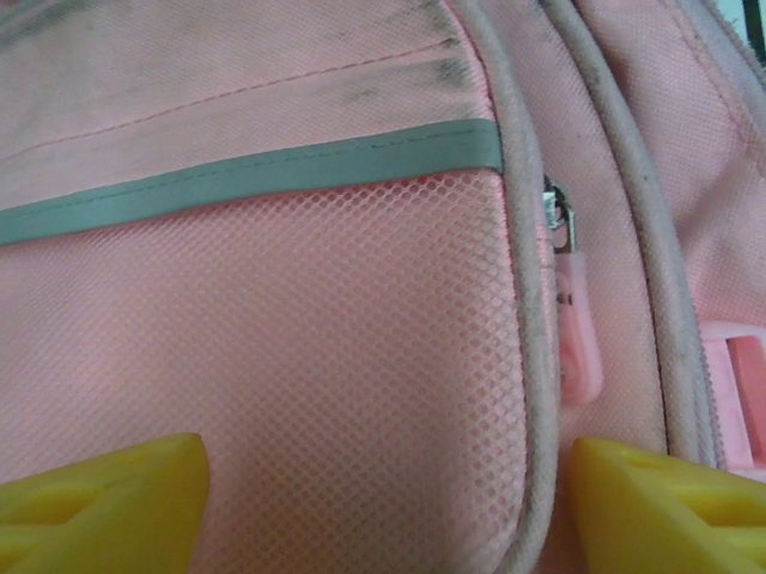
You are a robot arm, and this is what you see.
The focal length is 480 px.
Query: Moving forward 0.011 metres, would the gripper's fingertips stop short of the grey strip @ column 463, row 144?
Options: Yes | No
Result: Yes
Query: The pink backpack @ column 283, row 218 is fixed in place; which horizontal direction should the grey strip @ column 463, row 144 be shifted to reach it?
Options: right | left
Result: left
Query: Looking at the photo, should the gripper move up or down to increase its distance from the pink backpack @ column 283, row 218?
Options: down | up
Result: down
